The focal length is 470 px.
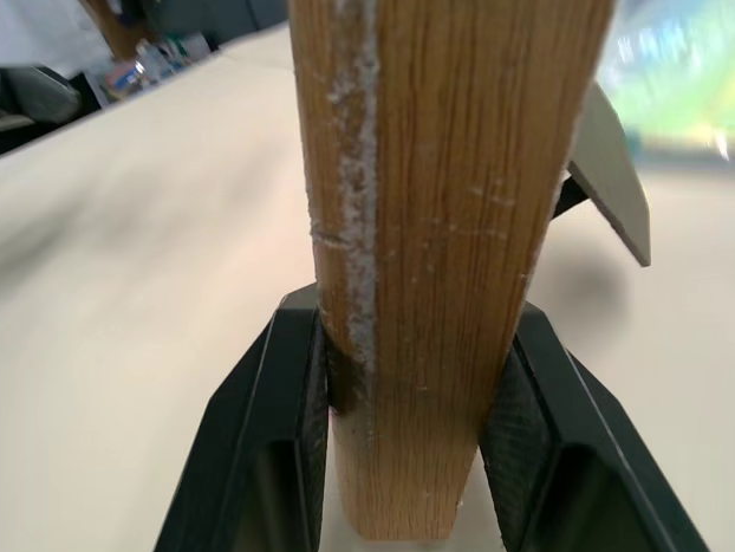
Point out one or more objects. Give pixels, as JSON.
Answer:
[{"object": "pale stand leg", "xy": [609, 180]}]

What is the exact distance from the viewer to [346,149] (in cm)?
5.4

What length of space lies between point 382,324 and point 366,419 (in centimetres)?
2.0

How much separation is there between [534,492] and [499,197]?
38 mm

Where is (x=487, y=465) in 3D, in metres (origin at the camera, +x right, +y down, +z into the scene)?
(0.019, 0.031, 0.075)

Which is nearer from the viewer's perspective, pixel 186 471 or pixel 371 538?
pixel 186 471

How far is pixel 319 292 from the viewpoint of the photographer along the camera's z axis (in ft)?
0.217

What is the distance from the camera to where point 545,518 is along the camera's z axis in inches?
2.44

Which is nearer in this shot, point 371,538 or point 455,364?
point 455,364

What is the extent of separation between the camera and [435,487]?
0.090m

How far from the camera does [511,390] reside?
0.216 feet

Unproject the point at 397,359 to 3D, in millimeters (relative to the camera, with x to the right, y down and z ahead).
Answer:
(4, 12, 66)

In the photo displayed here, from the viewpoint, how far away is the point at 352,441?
0.079 meters

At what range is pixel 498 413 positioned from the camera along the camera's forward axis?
7.0 cm

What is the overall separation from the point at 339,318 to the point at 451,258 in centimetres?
1.8

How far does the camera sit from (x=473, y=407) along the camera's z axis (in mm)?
73
